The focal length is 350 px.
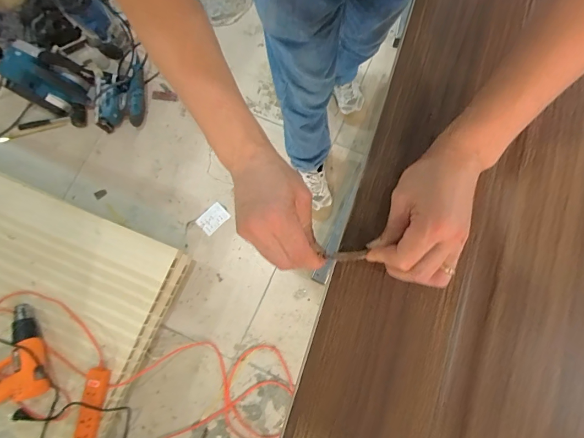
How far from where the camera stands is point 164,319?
1111 mm

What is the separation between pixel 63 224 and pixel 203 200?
461 millimetres

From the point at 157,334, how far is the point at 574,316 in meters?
1.07

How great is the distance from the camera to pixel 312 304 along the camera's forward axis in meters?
1.14

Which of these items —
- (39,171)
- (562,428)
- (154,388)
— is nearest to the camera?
(562,428)

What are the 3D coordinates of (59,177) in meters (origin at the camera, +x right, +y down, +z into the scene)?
(-0.812, -0.145, 1.234)

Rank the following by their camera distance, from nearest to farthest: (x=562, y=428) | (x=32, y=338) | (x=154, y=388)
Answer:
1. (x=562, y=428)
2. (x=32, y=338)
3. (x=154, y=388)

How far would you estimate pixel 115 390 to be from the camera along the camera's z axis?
1.00 meters

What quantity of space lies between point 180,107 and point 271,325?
869 mm

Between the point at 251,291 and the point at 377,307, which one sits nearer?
the point at 377,307

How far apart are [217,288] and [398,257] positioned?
3.086 feet

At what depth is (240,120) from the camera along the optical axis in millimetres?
353

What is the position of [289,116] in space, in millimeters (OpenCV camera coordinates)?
(-6, -255, 872)

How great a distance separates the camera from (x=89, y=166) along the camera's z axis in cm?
126.6

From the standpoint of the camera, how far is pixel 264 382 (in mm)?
1096

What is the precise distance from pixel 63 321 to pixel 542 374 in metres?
1.17

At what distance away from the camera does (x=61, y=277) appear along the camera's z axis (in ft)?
3.58

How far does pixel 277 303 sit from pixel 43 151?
1.00 meters

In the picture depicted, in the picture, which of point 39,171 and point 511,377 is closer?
point 511,377

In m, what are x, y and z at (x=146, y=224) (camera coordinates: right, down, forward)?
(-0.505, 0.020, 1.221)

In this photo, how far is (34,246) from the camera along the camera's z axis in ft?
3.65

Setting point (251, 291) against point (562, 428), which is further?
point (251, 291)

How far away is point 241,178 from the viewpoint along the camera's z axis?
0.36 m
